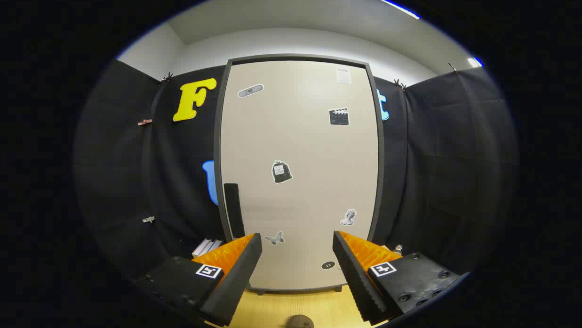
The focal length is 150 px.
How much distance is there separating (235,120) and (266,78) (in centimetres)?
13.5

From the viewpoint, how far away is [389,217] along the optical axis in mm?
875

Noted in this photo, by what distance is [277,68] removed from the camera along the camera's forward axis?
0.994ft

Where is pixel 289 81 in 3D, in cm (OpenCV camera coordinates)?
(-0.5, -21.4, 30.4)

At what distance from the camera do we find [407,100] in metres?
0.78

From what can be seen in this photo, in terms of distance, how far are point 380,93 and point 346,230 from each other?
1020 millimetres

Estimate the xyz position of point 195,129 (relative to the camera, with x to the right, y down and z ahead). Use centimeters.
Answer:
(-54.5, -22.8, 74.4)

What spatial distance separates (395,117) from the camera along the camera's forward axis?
0.83 m

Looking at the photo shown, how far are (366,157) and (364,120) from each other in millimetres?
95

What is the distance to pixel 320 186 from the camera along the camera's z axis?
1.032ft

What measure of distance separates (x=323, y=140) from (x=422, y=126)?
0.90 metres

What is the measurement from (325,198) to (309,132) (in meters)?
0.16

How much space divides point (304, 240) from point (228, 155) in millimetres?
284

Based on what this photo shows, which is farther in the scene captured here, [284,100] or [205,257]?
[284,100]

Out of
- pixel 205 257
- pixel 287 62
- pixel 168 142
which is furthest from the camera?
pixel 168 142

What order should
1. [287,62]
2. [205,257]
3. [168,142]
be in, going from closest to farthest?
[205,257] < [287,62] < [168,142]

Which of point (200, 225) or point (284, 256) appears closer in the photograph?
point (284, 256)

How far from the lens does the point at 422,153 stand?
72.2 cm

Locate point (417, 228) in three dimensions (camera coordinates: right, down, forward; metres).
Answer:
(0.841, 0.488, 0.674)

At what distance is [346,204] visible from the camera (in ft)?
1.04

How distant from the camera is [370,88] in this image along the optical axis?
0.30 meters

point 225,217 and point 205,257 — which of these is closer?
point 205,257

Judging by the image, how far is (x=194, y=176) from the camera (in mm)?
745
